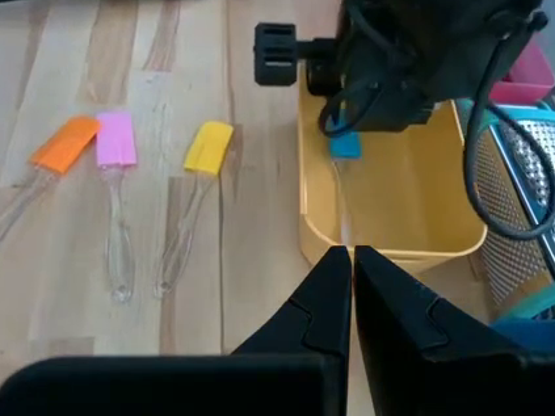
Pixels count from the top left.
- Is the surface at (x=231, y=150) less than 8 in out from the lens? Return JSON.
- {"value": false}
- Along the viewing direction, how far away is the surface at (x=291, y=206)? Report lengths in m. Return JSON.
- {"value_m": 0.392}
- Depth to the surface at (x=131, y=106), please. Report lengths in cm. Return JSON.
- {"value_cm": 42.2}
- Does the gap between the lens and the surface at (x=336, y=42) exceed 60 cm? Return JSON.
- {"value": false}
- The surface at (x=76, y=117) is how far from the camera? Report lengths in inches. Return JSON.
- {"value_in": 15.8}
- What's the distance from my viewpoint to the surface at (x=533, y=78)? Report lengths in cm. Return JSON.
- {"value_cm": 46.5}
